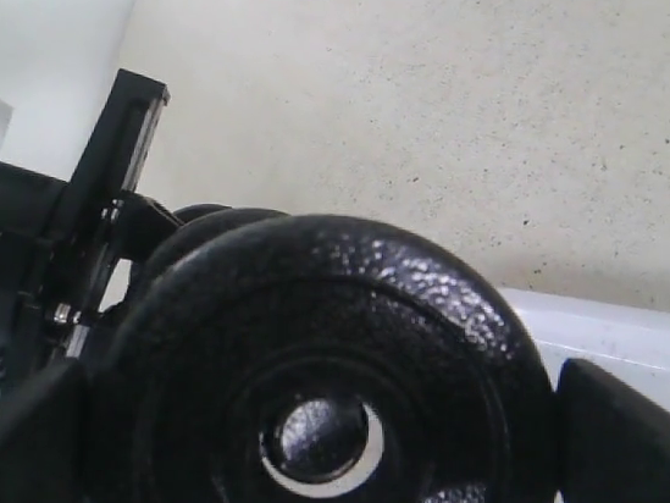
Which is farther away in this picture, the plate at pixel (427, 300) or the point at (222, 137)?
the point at (222, 137)
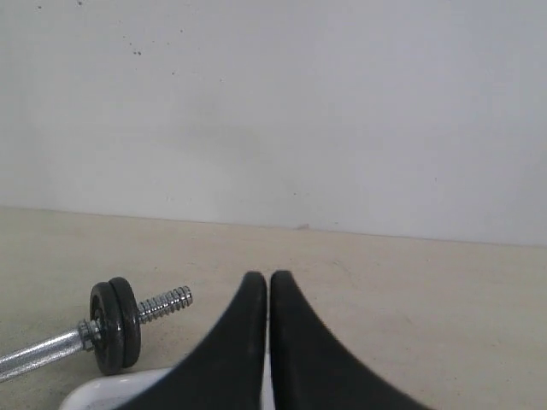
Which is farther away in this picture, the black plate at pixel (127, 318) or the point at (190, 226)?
the point at (190, 226)
